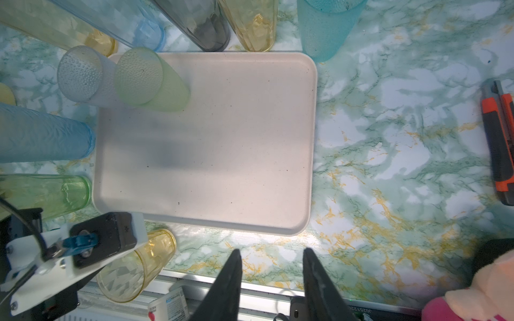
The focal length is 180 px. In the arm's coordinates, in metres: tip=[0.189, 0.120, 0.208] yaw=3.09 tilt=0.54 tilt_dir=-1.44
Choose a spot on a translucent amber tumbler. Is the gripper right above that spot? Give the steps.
Translucent amber tumbler: pixel (129, 273)
Where the gripper would land: (282, 196)
Error right in the picture ≈ -0.223 m
Error up in the picture ≈ -0.101 m
Picture right, in the arm's axes = (cos(yaw), sin(yaw)) = (cos(3.09), sin(3.09)) = (-0.999, 0.052)
Picture up, in the arm's axes = (-sin(yaw), cos(yaw)) = (-0.052, -0.999)
Move = error right × picture right + error up × picture up = -0.223 × (-0.999, 0.052) + (-0.101) × (-0.052, -0.999) = (0.228, 0.089) m
Target = tip + move = (0.189, 0.120) + (0.228, 0.089) = (0.417, 0.209) m
Distance to move = √(0.228² + 0.089²) = 0.245 m
Lined up (within 0.02 m)? 0.245 ≥ 0.02, so no
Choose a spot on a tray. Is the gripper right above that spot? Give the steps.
Tray: pixel (213, 165)
Where the gripper would land: (282, 196)
Error right in the picture ≈ -0.117 m
Error up in the picture ≈ 0.047 m
Picture right, in the arm's axes = (cos(yaw), sin(yaw)) = (cos(3.09), sin(3.09)) = (-0.999, 0.052)
Picture up, in the arm's axes = (-sin(yaw), cos(yaw)) = (-0.052, -0.999)
Move = error right × picture right + error up × picture up = -0.117 × (-0.999, 0.052) + 0.047 × (-0.052, -0.999) = (0.114, -0.053) m
Target = tip + move = (0.189, 0.120) + (0.114, -0.053) = (0.303, 0.067) m
Distance to move = √(0.114² + (-0.053)²) = 0.126 m
Lined up (within 0.02 m)? 0.126 ≥ 0.02, so no
